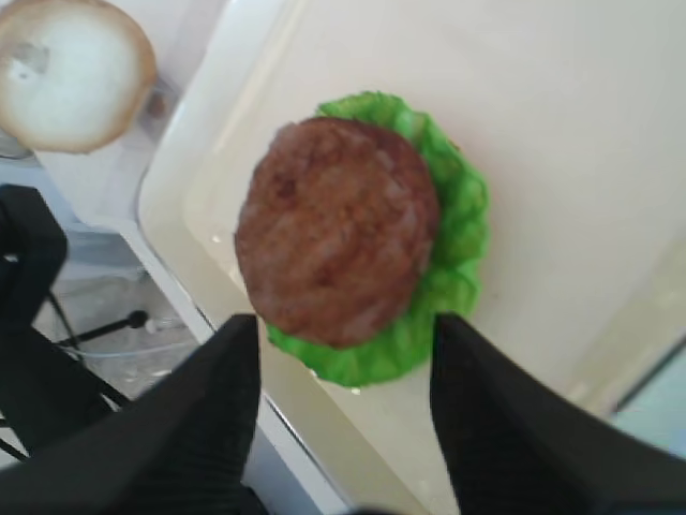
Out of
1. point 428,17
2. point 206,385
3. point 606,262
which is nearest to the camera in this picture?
point 206,385

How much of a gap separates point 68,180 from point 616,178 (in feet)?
1.235

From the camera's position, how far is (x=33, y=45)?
0.902 feet

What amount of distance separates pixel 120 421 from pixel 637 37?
191 millimetres

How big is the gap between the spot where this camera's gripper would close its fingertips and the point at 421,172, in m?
0.080

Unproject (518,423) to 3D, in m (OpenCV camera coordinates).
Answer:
(0.024, 0.026, 0.074)

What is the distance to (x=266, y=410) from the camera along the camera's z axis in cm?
26.6

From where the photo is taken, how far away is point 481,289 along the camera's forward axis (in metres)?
0.207

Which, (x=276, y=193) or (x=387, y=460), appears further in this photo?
(x=387, y=460)

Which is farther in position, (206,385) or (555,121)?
(555,121)

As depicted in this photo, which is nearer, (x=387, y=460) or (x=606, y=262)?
(x=606, y=262)

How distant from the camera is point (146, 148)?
0.341 m

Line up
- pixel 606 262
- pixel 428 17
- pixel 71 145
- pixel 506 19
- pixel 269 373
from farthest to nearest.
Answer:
pixel 71 145
pixel 269 373
pixel 428 17
pixel 506 19
pixel 606 262

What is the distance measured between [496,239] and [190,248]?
0.584ft

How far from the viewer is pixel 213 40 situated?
0.274 metres

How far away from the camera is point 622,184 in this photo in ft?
0.590

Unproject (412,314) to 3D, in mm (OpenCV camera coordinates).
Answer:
(25, 28, 199)

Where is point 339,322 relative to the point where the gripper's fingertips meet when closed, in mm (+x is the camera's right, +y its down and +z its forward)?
(-2, 3, 59)

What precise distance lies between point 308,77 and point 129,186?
0.524ft

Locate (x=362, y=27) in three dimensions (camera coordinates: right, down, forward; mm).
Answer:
(8, -100, 246)

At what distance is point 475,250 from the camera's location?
0.186 m

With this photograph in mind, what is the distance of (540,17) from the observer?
0.197 m

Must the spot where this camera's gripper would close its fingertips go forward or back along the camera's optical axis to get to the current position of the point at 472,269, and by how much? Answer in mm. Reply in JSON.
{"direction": "forward", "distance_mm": 63}

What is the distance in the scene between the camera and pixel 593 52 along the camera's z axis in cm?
18.6

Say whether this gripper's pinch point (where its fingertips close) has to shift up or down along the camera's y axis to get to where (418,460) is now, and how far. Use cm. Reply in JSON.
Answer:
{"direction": "down", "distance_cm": 6.7}

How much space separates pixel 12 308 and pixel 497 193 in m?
0.399
